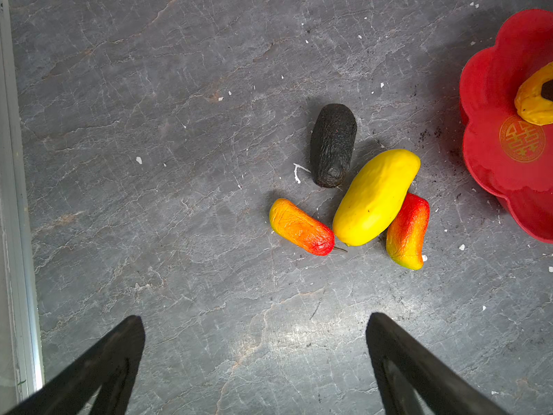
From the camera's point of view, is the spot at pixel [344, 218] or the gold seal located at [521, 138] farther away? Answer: The gold seal located at [521, 138] is the farther one.
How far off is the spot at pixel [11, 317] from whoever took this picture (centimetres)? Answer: The spot at pixel [11, 317] sits about 27.1 centimetres away.
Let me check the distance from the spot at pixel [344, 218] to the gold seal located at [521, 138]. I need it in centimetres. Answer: Roughly 26.0 centimetres.
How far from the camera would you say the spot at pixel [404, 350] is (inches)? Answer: I'd say 3.1 inches.
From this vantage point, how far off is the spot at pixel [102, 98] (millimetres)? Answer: It's roughly 285 millimetres from the lens.
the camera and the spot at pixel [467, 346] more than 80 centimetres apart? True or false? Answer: false
